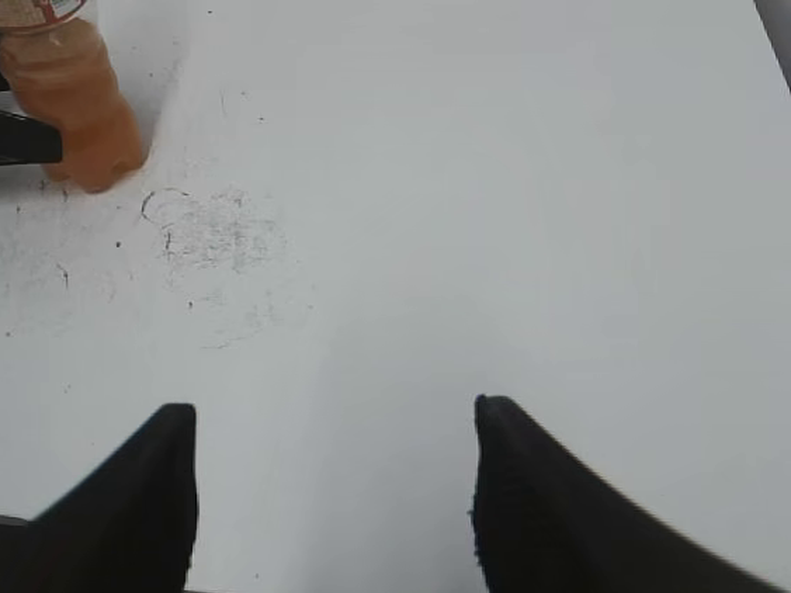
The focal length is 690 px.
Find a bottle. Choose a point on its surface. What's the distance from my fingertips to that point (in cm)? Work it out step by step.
Where the fingertips would meet: pixel (338, 456), depth ≈ 12.1 cm
Bottle: pixel (69, 97), depth ≈ 35.3 cm
Forward = object depth − fingertip depth = 35.3 − 12.1 = 23.2 cm
Right of the fingertips ≈ -13.9 cm
Down from the fingertips ≈ -13.4 cm
Straight-line distance = √(forward² + right² + down²) = √(23.2² + (-13.9)² + (-13.4)²) = 30.2 cm
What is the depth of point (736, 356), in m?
0.368
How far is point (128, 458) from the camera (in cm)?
9.6
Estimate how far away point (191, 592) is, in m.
0.302
